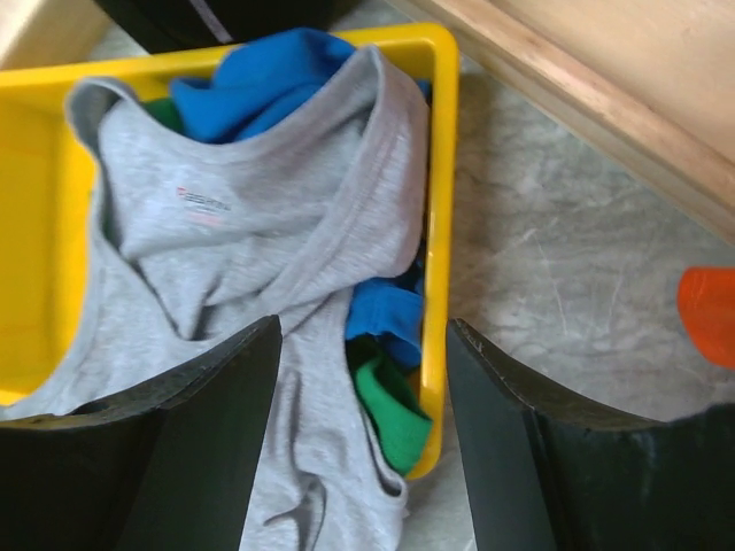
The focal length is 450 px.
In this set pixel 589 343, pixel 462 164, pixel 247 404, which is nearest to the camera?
pixel 247 404

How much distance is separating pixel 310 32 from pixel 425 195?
10.7 centimetres

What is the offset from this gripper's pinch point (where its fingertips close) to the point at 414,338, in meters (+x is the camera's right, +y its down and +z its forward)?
(0.025, 0.015, 0.085)

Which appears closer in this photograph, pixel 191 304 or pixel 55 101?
pixel 191 304

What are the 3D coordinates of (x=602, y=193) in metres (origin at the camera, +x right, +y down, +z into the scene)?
(0.137, -0.048, 0.272)

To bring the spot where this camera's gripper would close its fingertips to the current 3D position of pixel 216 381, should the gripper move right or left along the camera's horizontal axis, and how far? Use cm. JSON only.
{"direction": "left", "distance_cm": 2.7}

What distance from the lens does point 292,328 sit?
247 millimetres

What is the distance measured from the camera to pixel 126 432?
0.197ft

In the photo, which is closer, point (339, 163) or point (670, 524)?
point (670, 524)

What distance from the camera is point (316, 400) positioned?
254mm

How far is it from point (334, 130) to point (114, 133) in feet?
0.446

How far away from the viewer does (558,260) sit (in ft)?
0.915

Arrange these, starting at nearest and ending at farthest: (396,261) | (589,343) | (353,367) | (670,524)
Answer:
(670,524)
(396,261)
(353,367)
(589,343)

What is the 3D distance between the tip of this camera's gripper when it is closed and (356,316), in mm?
93

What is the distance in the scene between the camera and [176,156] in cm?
23.1

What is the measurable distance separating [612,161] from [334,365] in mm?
204

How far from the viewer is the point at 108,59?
14.97 inches

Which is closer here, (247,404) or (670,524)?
(670,524)

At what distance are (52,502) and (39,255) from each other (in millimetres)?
420

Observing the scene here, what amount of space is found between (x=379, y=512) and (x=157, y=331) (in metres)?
0.178

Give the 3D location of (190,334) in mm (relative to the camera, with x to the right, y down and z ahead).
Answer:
(-109, 36, 264)

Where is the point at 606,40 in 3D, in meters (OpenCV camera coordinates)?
(0.138, -0.139, 0.267)

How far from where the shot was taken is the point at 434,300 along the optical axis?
238mm

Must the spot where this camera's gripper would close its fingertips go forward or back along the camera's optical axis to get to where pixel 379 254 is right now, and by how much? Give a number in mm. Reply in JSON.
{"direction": "forward", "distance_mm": 75}

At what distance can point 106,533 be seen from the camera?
0.201 feet

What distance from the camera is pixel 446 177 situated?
0.238 m
